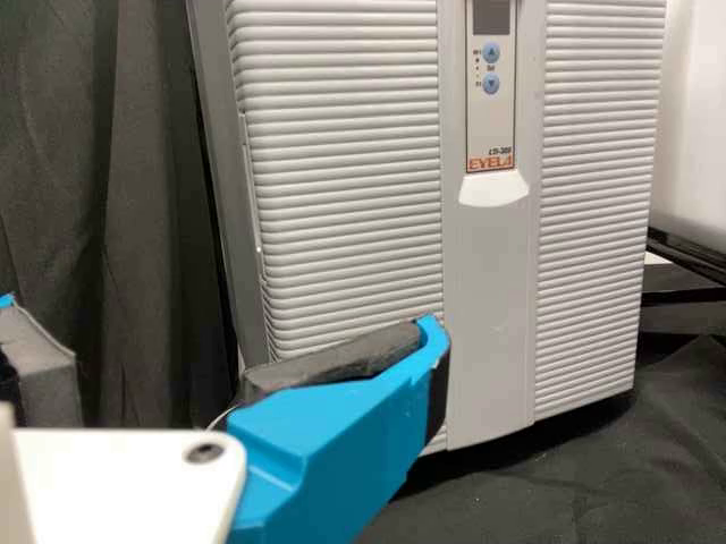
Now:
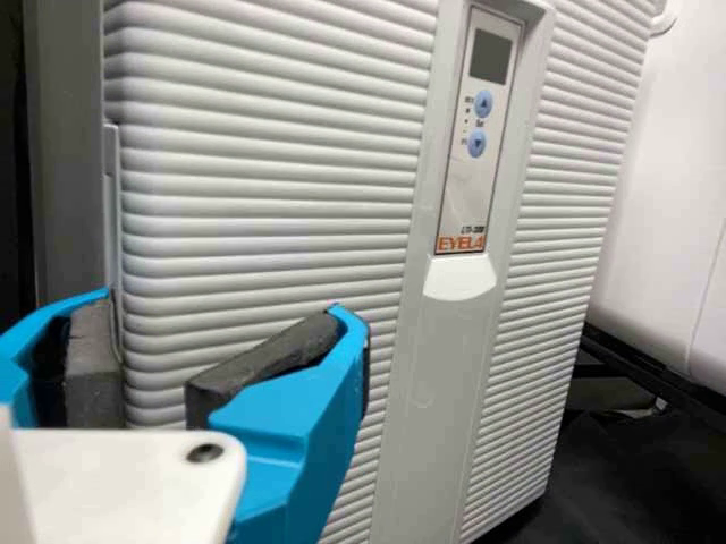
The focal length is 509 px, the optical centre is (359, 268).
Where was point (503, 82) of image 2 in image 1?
[507, 32]
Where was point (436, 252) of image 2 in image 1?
[467, 171]
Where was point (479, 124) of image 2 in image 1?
[490, 68]
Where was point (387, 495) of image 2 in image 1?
[455, 358]
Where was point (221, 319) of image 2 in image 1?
[311, 222]
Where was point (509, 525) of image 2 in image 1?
[598, 414]
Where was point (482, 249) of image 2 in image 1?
[512, 166]
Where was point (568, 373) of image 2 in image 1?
[637, 275]
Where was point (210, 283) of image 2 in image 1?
[301, 200]
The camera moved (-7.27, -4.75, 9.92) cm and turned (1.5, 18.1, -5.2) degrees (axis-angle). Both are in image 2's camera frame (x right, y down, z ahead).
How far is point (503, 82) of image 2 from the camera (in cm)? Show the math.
In image 1: (507, 32)
Lens distortion: small
Without the rotation = (507, 32) rotated by (-1.5, -18.1, 5.2) degrees = (361, 65)
Shift in x = 361 - 503 = -142 px
Pixels from centre = 361 - 359 = 2 px
Depth = (focal length · move right - pixels from centre · move ahead) / shift = (509 · (-7.27) - 2 · 9.92) / (-142) = (-3700.43 - 19.84) / (-142) = -3720.27 / (-142) = 26.2 cm
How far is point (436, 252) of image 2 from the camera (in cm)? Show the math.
In image 1: (467, 171)
Lens distortion: small
Without the rotation = (467, 171) rotated by (-1.5, -18.1, 5.2) degrees = (312, 189)
Shift in x = 312 - 436 = -124 px
Pixels from centre = 312 - 359 = -47 px
Depth = (focal length · move right - pixels from centre · move ahead) / shift = (509 · (-7.27) - (-47) · 9.92) / (-124) = (-3700.43 - (-466.24)) / (-124) = -3234.19 / (-124) = 26.1 cm
